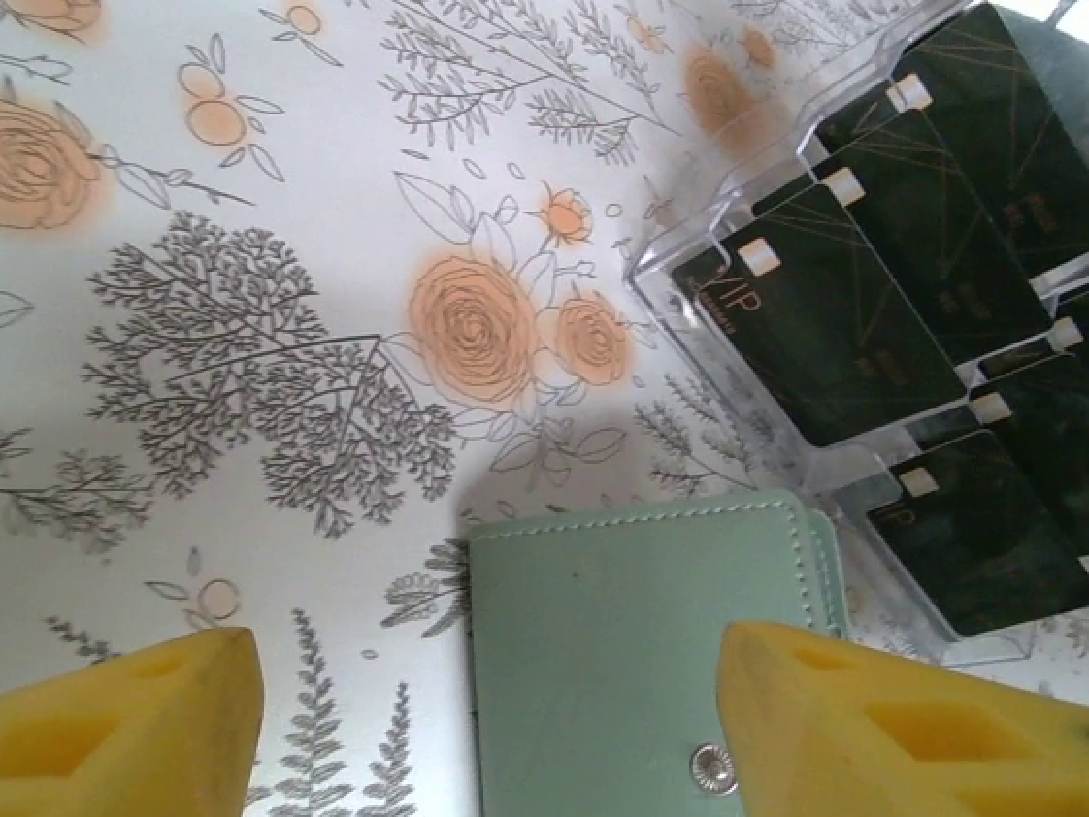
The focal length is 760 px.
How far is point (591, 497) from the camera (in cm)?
20.4
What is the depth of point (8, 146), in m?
0.141
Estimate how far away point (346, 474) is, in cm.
16.4
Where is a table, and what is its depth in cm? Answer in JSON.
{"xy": [239, 208], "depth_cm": 16.5}
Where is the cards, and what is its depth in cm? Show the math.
Pixel: (860, 284)
Edges: (747, 362), (894, 279)
Span in the image = sqrt((894 - 747)^2 + (362 - 279)^2) = 169 px
True span ≈ 5.1 cm
Distance = focal length * true span / span in the image = 760 * 5.1 / 169 = 22.9 cm
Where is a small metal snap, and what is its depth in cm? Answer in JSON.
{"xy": [697, 761], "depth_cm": 14.2}
